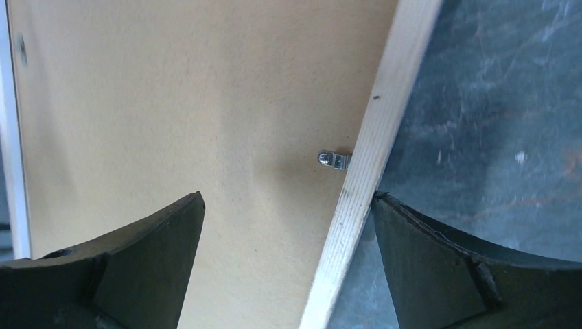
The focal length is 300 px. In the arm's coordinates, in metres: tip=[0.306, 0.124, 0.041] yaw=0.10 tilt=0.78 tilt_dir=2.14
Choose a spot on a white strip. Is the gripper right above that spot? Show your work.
White strip: pixel (415, 16)
Spot straight below the gripper: (309, 182)
Offset right in the picture ≈ 0.053 m
Offset up in the picture ≈ 0.083 m
Picture right, in the arm's axes = (cos(yaw), sin(yaw)) = (cos(0.10), sin(0.10)) = (0.995, 0.100)
Picture up, in the arm's axes = (-sin(yaw), cos(yaw)) = (-0.100, 0.995)
Move = offset right × picture right + offset up × picture up = 0.053 × (0.995, 0.100) + 0.083 × (-0.100, 0.995) = (0.044, 0.088) m
Target = tip + move = (0.306, 0.124) + (0.044, 0.088) = (0.350, 0.212) m
Length of the move = √(0.044² + 0.088²) = 0.098 m
Lined up (within 0.02 m)? 0.098 ≥ 0.02, so no
